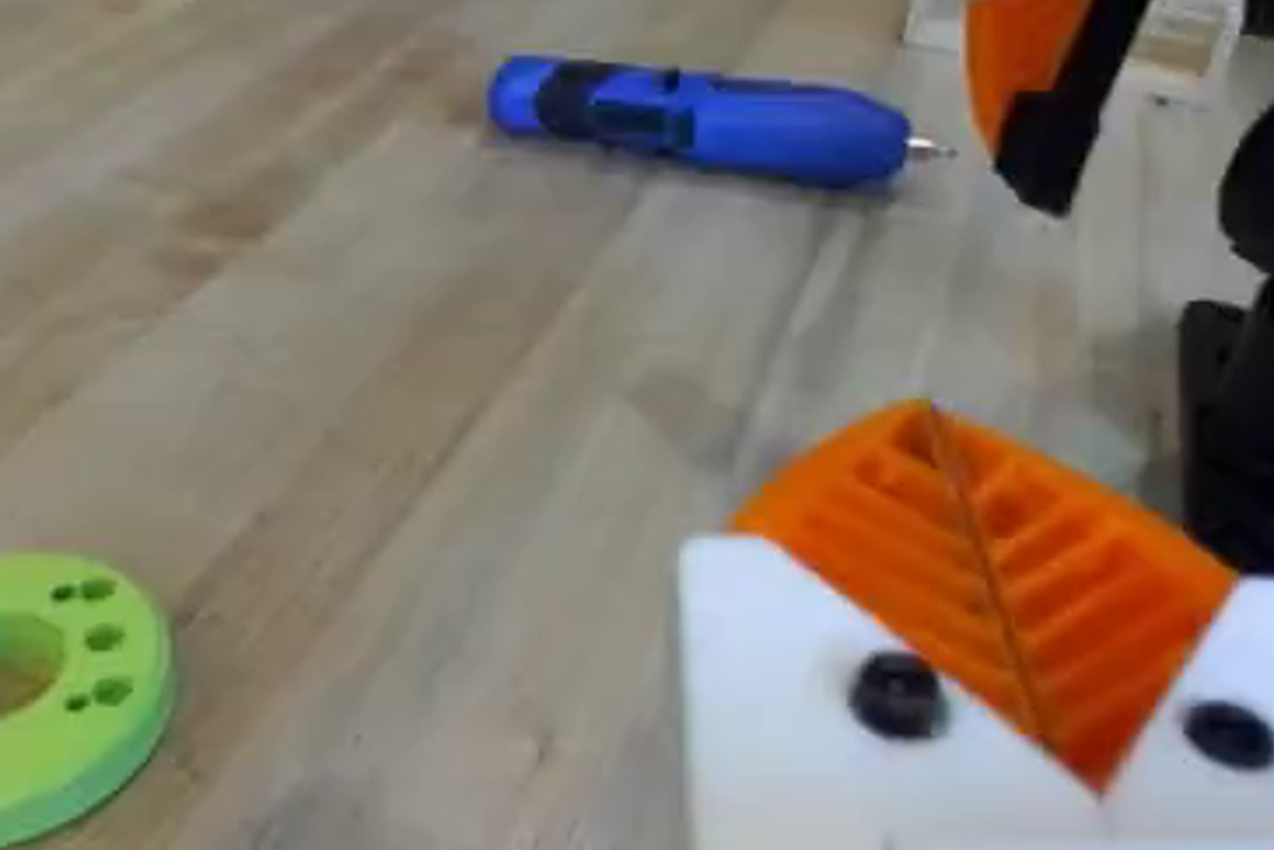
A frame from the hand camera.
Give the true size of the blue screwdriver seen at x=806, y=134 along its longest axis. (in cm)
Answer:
It measures roughly 23.2 cm.
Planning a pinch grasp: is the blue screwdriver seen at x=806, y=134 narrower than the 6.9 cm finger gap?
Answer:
Yes
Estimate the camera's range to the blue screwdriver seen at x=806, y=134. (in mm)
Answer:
That's 597 mm.
